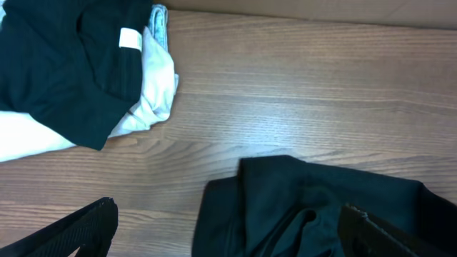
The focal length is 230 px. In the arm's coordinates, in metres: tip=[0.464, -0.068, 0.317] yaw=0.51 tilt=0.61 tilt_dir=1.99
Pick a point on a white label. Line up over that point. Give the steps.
White label: pixel (131, 39)
Spot straight below the gripper: (217, 176)
Offset right in the picture ≈ -0.128 m
Offset up in the picture ≈ 0.193 m
Picture right, in the arm's axes = (cos(yaw), sin(yaw)) = (cos(0.51), sin(0.51)) = (0.873, 0.488)
Picture up, in the arm's axes = (-sin(yaw), cos(yaw)) = (-0.488, 0.873)
Move = offset right * picture right + offset up * picture up = -0.128 * (0.873, 0.488) + 0.193 * (-0.488, 0.873) = (-0.206, 0.106) m
Goal = tip + move = (0.464, -0.068) + (-0.206, 0.106) = (0.258, 0.038) m
Length of the move = sqrt((-0.206)^2 + 0.106^2) = 0.232 m
Lined up already (within 0.02 m)? 0.232 >= 0.02, so no
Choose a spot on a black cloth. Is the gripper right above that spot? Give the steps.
Black cloth: pixel (72, 76)
Spot straight below the gripper: (217, 176)
Offset right in the picture ≈ -0.204 m
Offset up in the picture ≈ 0.137 m
Picture right, in the arm's axes = (cos(yaw), sin(yaw)) = (cos(0.51), sin(0.51)) = (0.873, 0.488)
Picture up, in the arm's axes = (-sin(yaw), cos(yaw)) = (-0.488, 0.873)
Move = offset right * picture right + offset up * picture up = -0.204 * (0.873, 0.488) + 0.137 * (-0.488, 0.873) = (-0.245, 0.020) m
Goal = tip + move = (0.464, -0.068) + (-0.245, 0.020) = (0.219, -0.048) m
Length of the move = sqrt((-0.245)^2 + 0.020^2) = 0.246 m
Lined up (within 0.02 m)? 0.246 >= 0.02, so no
